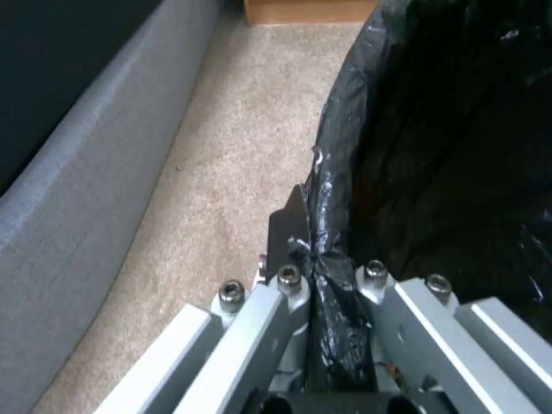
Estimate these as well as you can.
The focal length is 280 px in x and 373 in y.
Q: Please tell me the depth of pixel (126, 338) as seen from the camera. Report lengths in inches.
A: Approximately 15.6in.
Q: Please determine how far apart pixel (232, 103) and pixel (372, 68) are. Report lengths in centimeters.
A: Approximately 53.3cm.
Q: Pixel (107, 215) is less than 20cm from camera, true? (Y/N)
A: N.
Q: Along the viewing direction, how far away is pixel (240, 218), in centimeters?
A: Approximately 46.9cm.
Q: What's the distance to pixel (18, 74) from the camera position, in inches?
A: Approximately 12.2in.
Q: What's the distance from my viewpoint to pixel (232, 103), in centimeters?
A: Approximately 62.7cm.
